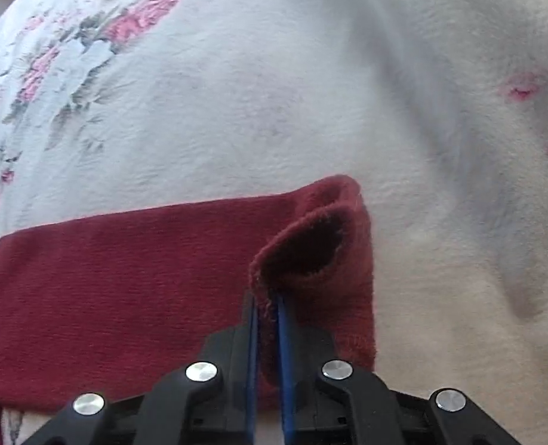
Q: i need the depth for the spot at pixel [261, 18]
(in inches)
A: 10.8 inches
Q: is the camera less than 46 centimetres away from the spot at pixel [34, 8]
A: no
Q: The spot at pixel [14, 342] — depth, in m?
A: 0.227 metres
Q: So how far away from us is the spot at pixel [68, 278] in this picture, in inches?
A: 9.1 inches
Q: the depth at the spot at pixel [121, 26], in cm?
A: 38.6 centimetres
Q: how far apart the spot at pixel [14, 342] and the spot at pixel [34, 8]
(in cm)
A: 86.7 centimetres
